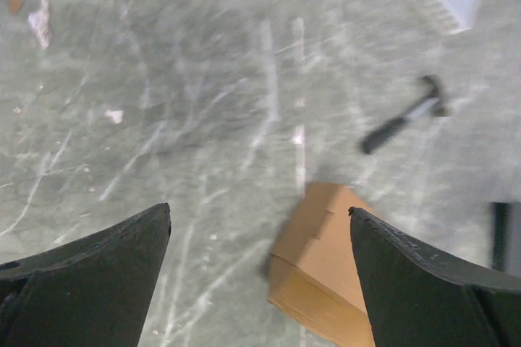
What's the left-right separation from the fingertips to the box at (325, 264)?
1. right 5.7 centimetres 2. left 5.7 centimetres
1
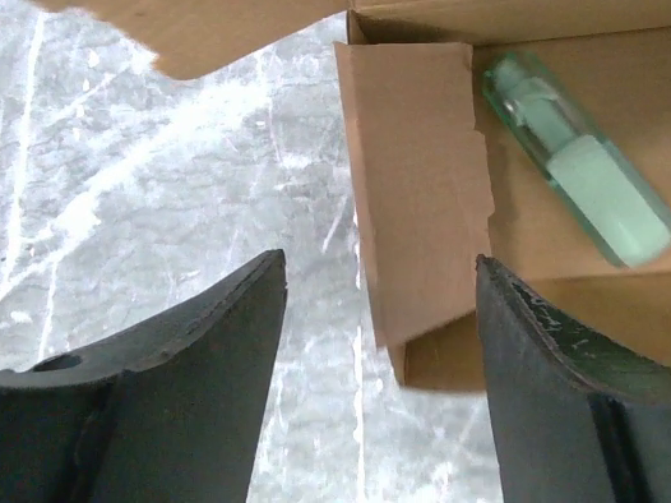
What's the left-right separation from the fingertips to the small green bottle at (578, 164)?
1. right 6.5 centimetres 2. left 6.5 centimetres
1
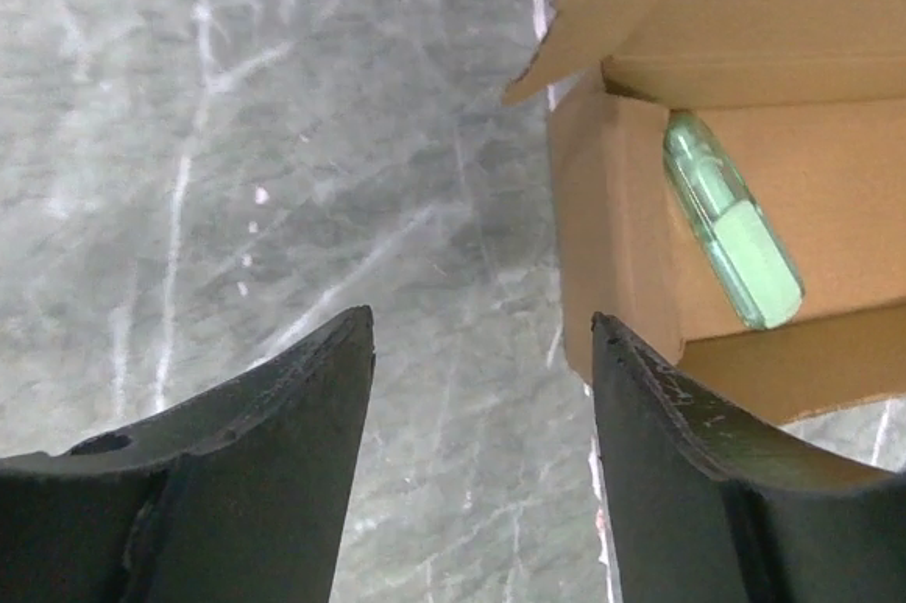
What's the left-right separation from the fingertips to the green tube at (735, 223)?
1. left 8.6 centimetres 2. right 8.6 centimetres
2
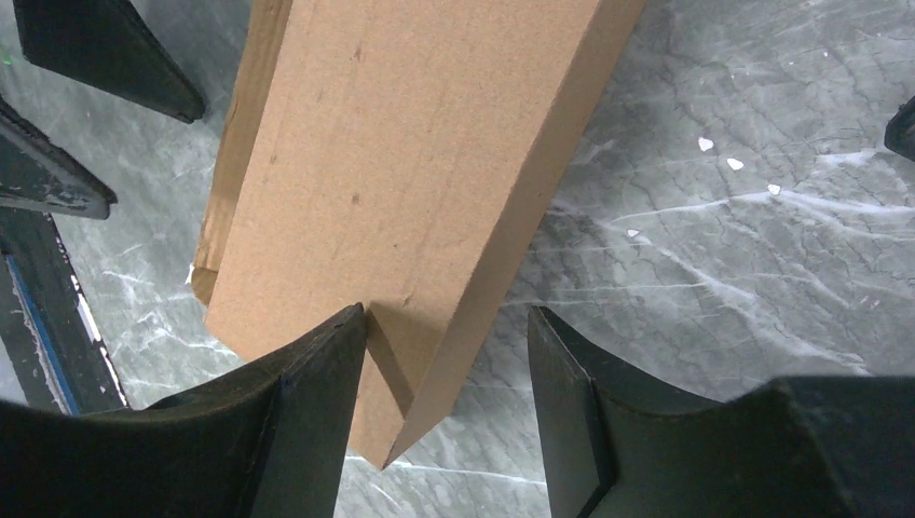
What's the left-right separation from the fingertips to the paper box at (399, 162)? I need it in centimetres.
Left 1.4 centimetres
